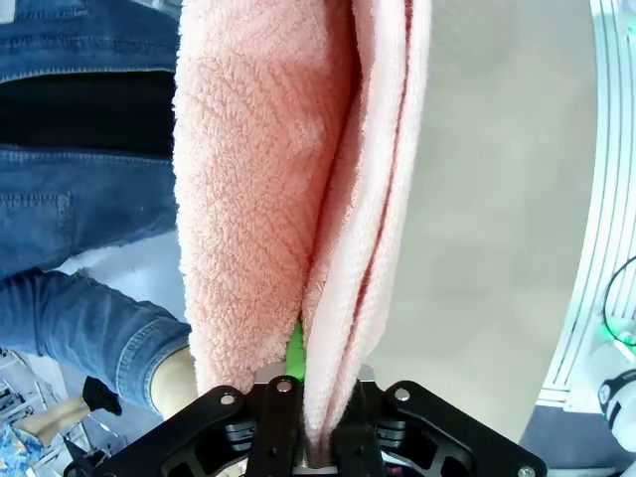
Estimate the real-world distance between point x=607, y=335 and point x=79, y=162. Measure in cm. A rough figure will do.
Answer:
96cm
Find the depth of point x=517, y=201. Measure in cm. A rough figure will do.
Answer:
49cm
i need the depth for point x=590, y=86
Measure in cm. A rough figure will do.
Answer:
40cm
Estimate depth: point x=491, y=160. Measure in cm. A rough figure will do.
Answer:
49cm
distance from camera to point x=82, y=169, in cm? A rough figure will do.
Answer:
36cm
the depth at point x=607, y=335, in cm? A rough figure will do.
Answer:
57cm
